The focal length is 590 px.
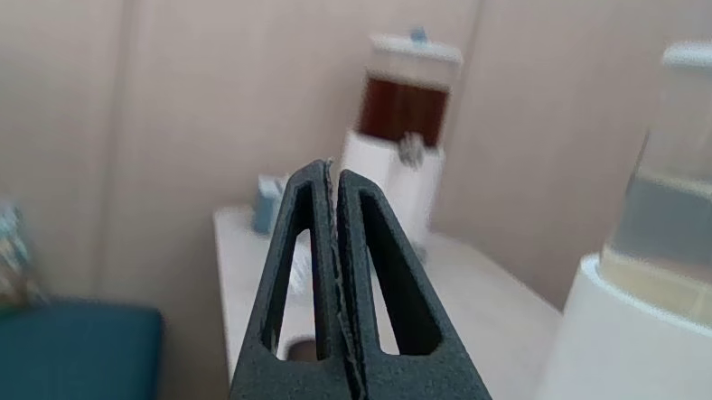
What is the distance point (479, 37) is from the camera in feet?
4.707

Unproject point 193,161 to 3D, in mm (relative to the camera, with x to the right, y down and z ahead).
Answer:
(-383, -92, 1335)

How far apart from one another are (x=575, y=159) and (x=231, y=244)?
0.982 meters

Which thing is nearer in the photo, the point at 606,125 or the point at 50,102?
the point at 50,102

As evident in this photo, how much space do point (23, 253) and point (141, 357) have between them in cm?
36.6

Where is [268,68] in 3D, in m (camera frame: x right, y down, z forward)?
(-0.203, -0.301, 1.322)

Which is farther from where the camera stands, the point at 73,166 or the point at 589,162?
the point at 589,162

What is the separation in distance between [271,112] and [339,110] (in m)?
0.163

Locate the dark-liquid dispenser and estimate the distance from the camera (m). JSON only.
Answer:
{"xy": [408, 119], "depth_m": 1.176}

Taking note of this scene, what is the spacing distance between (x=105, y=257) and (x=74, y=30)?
53.3cm

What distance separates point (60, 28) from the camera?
1149 millimetres

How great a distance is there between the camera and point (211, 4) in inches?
48.81

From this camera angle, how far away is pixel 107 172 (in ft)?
4.205

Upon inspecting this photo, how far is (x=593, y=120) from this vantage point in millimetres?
1605

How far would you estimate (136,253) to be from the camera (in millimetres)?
1366

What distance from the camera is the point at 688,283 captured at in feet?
1.582

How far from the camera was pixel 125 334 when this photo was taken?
124.5 cm
